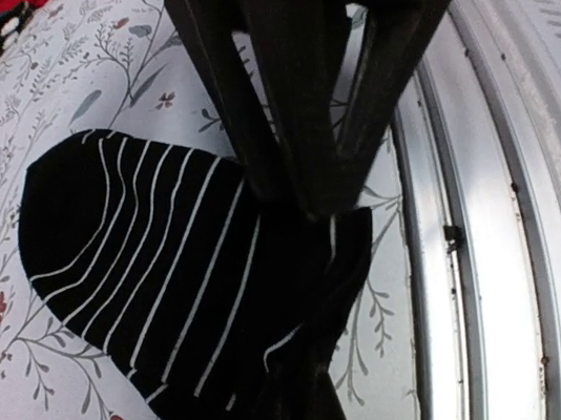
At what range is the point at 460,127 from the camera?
0.418 feet

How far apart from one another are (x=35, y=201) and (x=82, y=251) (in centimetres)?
4.7

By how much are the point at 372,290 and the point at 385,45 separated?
0.074m

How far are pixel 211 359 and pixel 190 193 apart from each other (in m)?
0.061

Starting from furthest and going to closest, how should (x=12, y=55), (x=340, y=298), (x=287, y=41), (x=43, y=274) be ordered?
(x=12, y=55)
(x=43, y=274)
(x=340, y=298)
(x=287, y=41)

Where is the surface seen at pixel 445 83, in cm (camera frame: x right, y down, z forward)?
(7.1, -5.5, 13.7)

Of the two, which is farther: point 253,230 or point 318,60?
point 253,230

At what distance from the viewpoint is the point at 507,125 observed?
0.408ft

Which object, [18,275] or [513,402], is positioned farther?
[18,275]

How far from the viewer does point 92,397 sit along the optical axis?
11.1 cm

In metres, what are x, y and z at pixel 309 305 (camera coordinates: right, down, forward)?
(0.009, 0.029, 0.105)

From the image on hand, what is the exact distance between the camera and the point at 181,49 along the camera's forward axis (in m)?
0.176

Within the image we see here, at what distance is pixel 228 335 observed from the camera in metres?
0.109

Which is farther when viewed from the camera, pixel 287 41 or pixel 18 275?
pixel 18 275

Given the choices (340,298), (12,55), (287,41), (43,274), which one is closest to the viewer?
(287,41)

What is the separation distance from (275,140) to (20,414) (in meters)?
0.160

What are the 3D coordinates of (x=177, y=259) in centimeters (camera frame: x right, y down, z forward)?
(-3.7, 1.8, 12.4)

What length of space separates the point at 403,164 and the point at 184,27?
0.090m

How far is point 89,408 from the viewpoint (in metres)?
0.110

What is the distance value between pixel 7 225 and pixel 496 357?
0.225 m

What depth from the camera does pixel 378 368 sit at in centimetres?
10.0

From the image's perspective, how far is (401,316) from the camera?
105 mm

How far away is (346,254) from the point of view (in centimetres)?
11.0
